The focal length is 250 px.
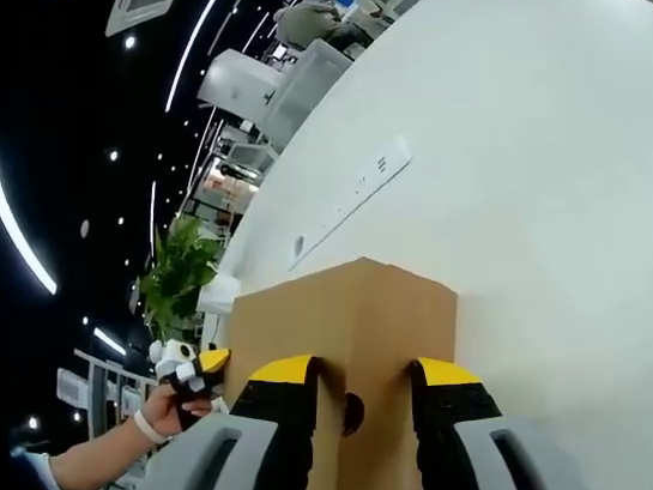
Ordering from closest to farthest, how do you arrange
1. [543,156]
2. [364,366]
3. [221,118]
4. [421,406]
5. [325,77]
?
[421,406], [364,366], [543,156], [325,77], [221,118]

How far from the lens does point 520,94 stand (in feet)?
0.489

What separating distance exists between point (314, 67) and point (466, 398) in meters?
0.929

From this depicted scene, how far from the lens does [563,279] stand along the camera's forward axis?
99 mm

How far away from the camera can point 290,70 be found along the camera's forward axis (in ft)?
2.405

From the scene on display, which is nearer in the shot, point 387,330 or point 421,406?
point 421,406

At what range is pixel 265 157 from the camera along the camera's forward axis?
2.498m

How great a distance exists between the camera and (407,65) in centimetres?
34.6

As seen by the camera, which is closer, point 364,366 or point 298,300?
point 364,366

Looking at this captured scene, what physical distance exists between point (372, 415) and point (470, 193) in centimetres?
17.9

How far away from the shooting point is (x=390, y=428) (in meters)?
0.096

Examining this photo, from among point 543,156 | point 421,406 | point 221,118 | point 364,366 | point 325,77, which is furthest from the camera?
point 221,118

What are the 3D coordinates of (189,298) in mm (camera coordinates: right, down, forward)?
(-409, 157, 660)

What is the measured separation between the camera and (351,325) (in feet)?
0.352

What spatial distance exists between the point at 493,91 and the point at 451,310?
22.0 centimetres

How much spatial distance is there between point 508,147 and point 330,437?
0.235 meters

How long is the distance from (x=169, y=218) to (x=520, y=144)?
21.782 feet

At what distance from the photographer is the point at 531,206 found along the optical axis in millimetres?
130

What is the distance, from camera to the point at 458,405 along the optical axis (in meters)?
0.064

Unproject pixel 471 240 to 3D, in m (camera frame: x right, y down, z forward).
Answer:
(0.110, -0.004, 0.170)

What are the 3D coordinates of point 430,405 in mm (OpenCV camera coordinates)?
(34, 55, 68)

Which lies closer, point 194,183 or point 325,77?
point 325,77

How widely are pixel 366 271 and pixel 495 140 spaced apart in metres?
0.171
